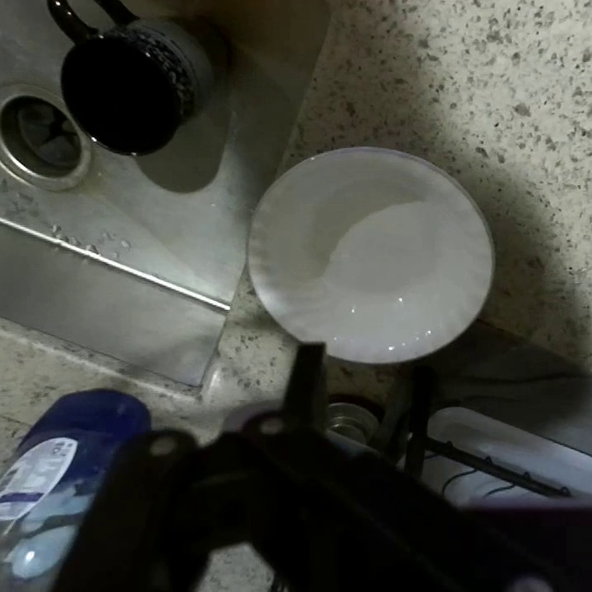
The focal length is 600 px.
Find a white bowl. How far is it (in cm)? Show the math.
Pixel: (371, 247)
Edges: (248, 255), (492, 255)
Size in pixels = 492 - 248 = 244 px
Physical size: about 17.8 cm
Depth = focal length * physical size / size in pixels = 600 * 17.8 / 244 = 43.8 cm
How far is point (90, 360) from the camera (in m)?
0.583
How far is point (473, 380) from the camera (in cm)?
53.0
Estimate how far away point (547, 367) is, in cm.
52.4
